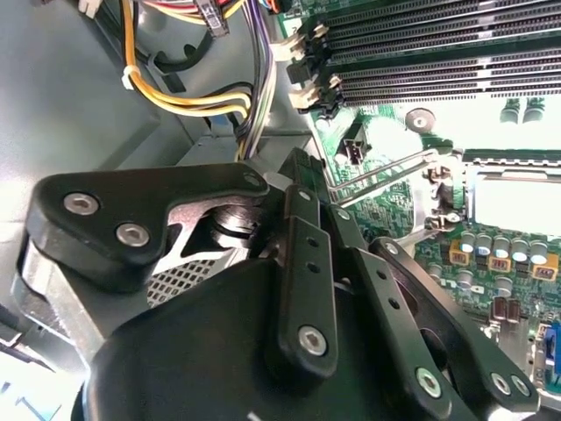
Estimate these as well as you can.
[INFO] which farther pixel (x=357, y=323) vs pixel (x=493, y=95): Pixel (x=493, y=95)
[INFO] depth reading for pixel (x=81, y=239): 68 millimeters
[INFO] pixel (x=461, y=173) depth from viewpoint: 149 millimeters
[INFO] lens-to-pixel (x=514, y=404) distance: 79 millimeters
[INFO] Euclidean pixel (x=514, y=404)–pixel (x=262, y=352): 61 millimeters
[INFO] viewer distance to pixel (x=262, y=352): 66 millimeters
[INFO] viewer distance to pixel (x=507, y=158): 135 millimeters
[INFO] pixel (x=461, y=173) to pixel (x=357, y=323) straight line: 98 millimeters
